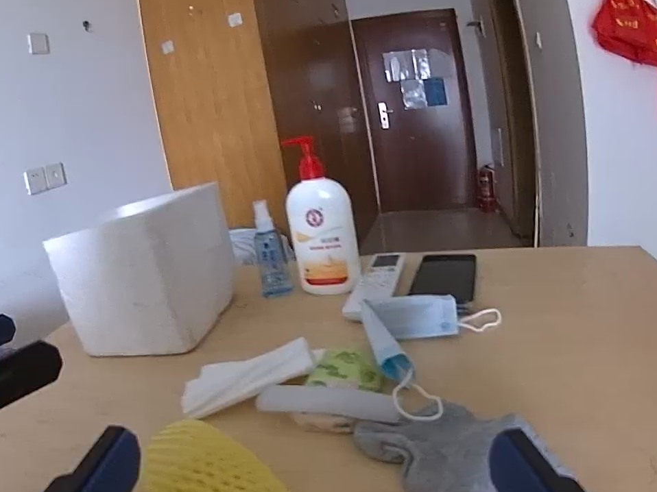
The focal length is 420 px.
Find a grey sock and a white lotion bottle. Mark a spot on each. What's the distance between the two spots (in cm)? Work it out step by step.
Grey sock: pixel (444, 457), depth ≈ 23.0 cm
White lotion bottle: pixel (318, 206), depth ≈ 48.7 cm
Offset in the image plane ≈ 22.1 cm
Depth offset = 48.7 - 23.0 = 25.7 cm
Total distance = sqrt(offset in the image plane^2 + depth offset^2) = sqrt(22.1^2 + 25.7^2) = 33.9 cm
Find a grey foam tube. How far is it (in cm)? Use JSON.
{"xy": [356, 404], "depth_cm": 28.6}
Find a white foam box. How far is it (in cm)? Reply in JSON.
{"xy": [142, 280], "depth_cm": 41.6}
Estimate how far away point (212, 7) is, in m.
1.476
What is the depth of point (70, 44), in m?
1.190
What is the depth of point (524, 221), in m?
2.790
